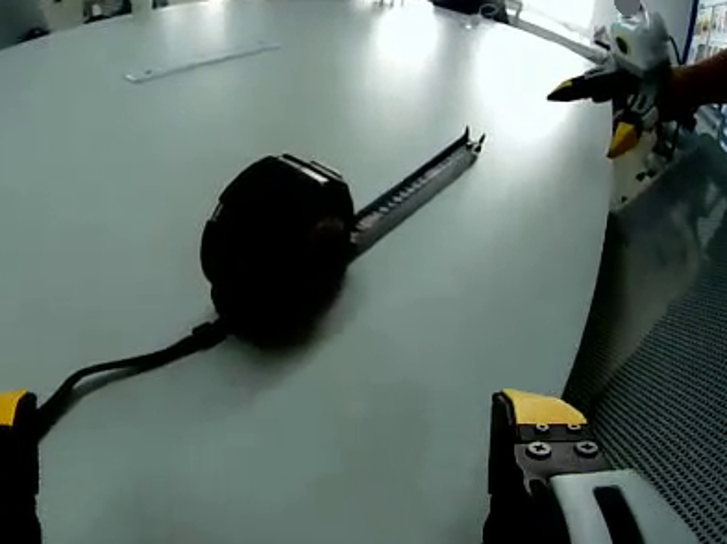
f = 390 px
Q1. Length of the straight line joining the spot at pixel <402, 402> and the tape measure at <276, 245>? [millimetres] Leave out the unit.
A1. 109

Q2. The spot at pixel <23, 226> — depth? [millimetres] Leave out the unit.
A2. 217

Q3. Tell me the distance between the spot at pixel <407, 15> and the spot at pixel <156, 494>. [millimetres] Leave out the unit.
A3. 1453

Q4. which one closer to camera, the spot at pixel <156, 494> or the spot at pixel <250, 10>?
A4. spot at pixel <156, 494>

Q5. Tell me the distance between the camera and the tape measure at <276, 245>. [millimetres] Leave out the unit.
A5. 168

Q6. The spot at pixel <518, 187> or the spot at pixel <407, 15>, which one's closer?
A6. spot at pixel <518, 187>

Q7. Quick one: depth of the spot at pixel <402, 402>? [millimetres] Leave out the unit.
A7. 204

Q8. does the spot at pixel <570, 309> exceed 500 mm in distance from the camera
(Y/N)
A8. N

